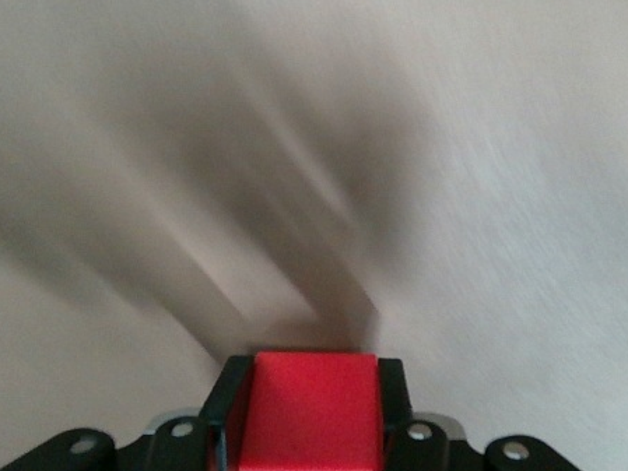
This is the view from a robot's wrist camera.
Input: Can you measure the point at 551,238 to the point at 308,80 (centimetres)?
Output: ~7.9 cm.
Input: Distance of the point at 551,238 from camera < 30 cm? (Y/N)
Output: Y.
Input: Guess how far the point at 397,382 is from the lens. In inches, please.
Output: ~5.7 in.
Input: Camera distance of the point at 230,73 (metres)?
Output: ~0.128 m.
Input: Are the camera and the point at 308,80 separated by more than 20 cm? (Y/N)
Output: N.
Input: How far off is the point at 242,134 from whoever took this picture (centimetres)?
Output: ~13.6 cm.
